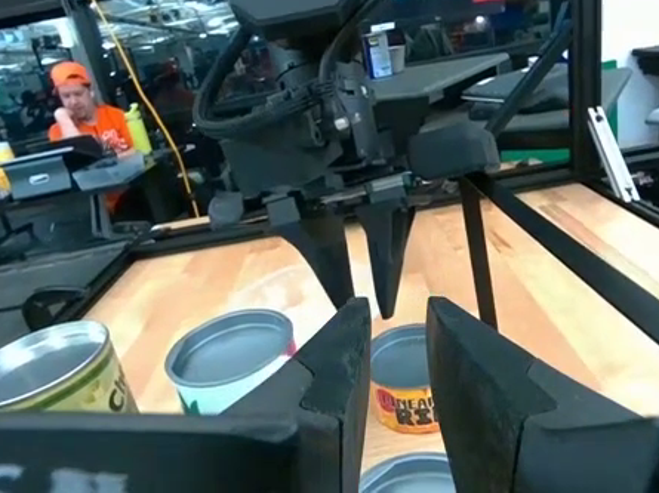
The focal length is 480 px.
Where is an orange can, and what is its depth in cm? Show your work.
Pixel: (403, 404)
Edges: (393, 329), (408, 433)
Apparent span = sqrt((408 - 393)^2 + (433 - 329)^2) = 105 px
Actual span ≈ 6.3 cm
Depth = focal length * actual span / apparent span = 480 * 6.3 / 105 = 28.8 cm
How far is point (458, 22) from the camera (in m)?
1.176
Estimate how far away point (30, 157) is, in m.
1.875
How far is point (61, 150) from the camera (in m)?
1.886
